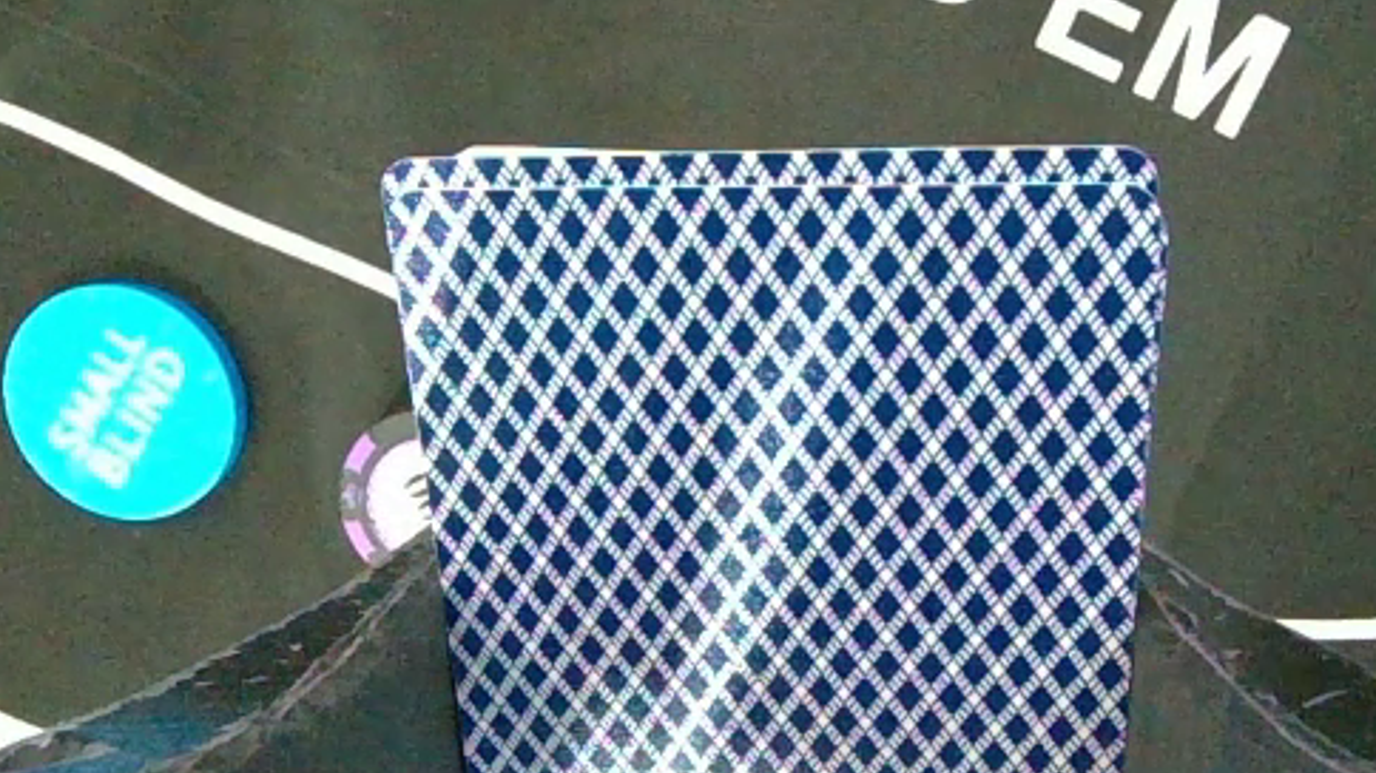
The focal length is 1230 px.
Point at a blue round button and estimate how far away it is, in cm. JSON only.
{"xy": [120, 382], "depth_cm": 25.0}
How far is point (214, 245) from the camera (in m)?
0.248
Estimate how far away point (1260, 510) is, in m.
0.244
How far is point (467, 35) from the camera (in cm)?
23.5
